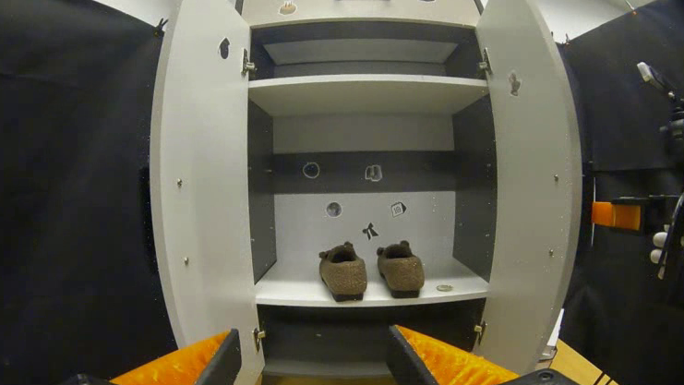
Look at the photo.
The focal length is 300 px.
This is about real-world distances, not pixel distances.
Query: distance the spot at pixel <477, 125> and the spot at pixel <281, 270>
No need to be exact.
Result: About 60 cm
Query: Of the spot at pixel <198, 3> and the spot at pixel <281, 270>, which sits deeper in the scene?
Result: The spot at pixel <281, 270>
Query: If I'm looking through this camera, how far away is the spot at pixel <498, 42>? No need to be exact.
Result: About 40 cm
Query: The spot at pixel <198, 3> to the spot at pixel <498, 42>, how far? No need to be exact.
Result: About 48 cm
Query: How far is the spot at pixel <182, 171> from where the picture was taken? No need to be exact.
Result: About 30 cm
